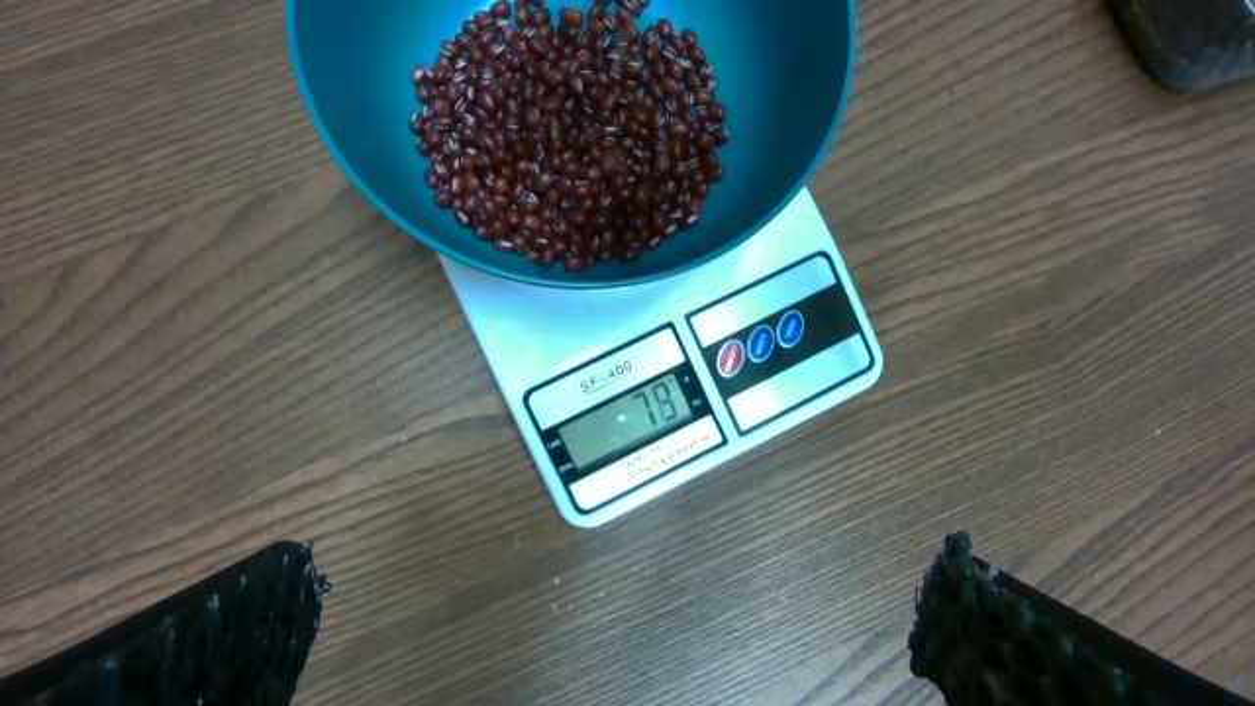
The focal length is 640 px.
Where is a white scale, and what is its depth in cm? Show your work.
Position in the image: (663, 371)
Opposite edges: (507, 398), (834, 246)
Span in pixels = √((834 - 507)² + (398 - 246)²) = 361 px
Physical span ≈ 15.0 cm
Distance from the camera = focal length · physical span / span in pixels = 640 · 15.0 / 361 = 26.6 cm
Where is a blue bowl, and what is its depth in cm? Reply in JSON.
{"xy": [777, 46], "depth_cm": 23.1}
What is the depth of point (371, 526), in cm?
26.3
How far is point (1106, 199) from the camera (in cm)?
30.8
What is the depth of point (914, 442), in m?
0.29
